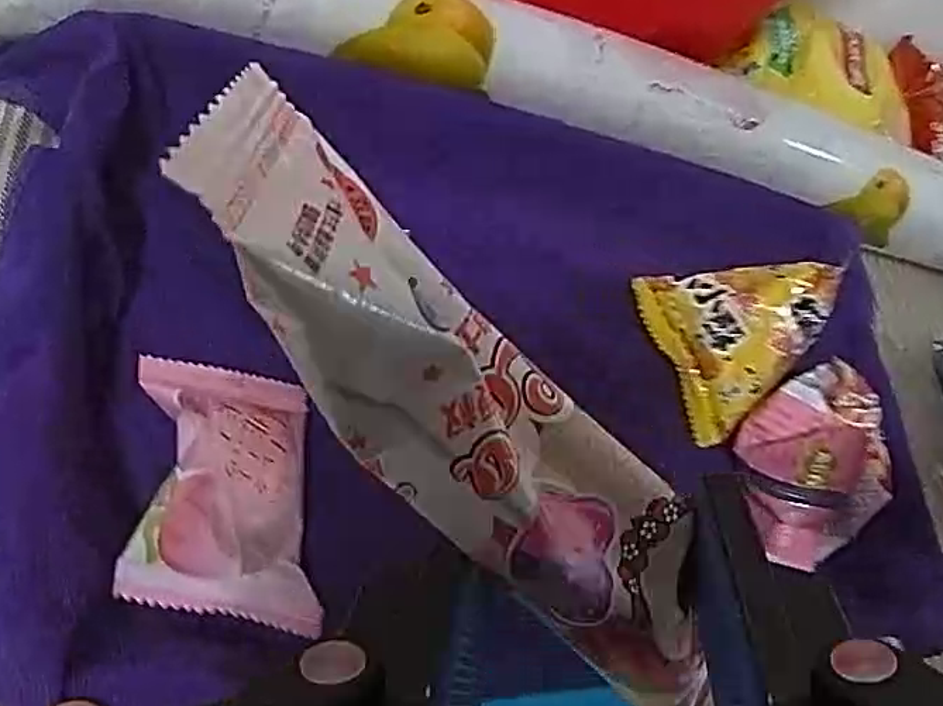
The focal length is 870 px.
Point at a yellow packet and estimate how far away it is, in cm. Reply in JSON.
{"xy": [736, 331], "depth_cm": 33.4}
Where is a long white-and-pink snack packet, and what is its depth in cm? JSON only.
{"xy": [408, 369], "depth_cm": 9.0}
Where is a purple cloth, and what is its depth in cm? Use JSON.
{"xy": [540, 217], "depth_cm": 33.8}
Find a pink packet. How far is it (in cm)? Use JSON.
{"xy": [220, 534], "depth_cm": 19.1}
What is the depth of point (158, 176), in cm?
24.9
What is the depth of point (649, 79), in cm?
33.3
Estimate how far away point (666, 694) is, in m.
0.12
